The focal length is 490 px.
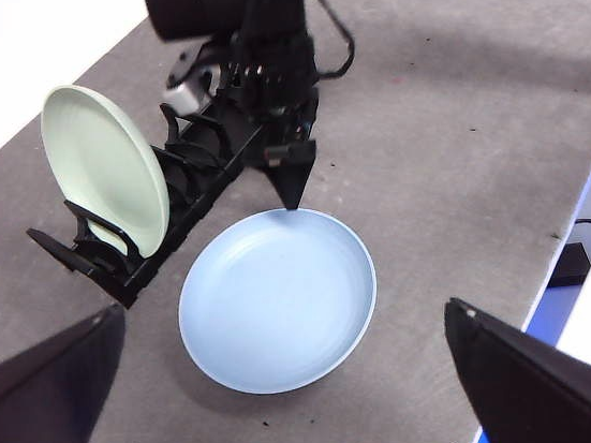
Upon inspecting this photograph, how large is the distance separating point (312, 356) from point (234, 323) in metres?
0.091

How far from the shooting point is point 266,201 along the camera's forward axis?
583 millimetres

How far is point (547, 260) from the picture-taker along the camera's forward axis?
0.458 meters

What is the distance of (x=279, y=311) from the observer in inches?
19.32

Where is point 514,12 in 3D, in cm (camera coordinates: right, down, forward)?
(29.7, -28.5, 67.0)

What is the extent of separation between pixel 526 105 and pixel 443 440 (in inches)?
15.19

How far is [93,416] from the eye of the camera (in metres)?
0.112

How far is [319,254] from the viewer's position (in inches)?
20.18

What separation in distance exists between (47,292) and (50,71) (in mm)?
417

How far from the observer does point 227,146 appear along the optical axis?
597mm

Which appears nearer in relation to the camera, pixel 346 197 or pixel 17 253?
pixel 346 197

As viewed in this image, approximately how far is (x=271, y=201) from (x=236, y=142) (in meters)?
0.101

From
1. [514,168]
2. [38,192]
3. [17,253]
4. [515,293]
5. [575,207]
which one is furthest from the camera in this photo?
[38,192]

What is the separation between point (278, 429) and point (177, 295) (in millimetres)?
187

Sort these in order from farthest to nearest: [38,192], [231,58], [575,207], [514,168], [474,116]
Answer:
[38,192] > [474,116] > [514,168] > [575,207] > [231,58]

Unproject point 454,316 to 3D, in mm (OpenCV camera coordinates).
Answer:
(41, 25, 128)

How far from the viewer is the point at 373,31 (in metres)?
0.720

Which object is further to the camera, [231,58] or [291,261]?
[291,261]

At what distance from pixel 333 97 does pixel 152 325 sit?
14.64 inches

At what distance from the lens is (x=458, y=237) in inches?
19.41

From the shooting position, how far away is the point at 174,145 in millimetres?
639

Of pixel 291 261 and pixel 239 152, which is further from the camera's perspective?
pixel 239 152

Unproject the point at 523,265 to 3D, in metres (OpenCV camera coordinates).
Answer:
(0.213, 0.041, 0.461)
